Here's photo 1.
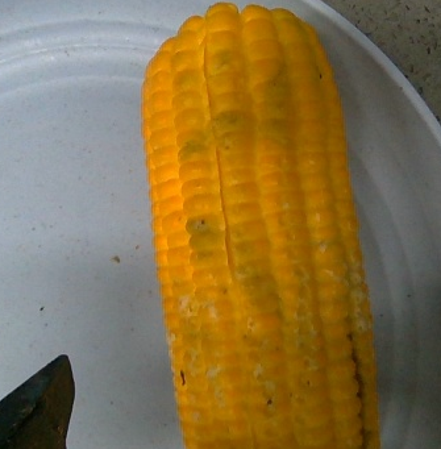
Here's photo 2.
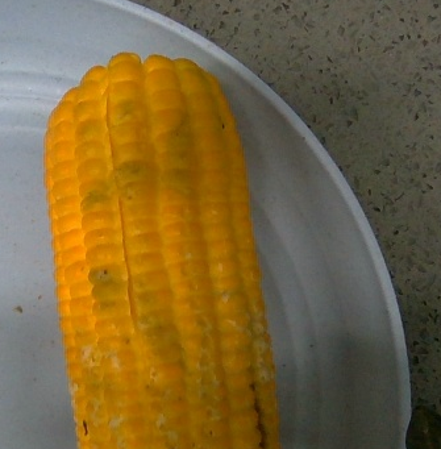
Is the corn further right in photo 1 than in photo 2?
yes
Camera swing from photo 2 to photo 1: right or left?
left
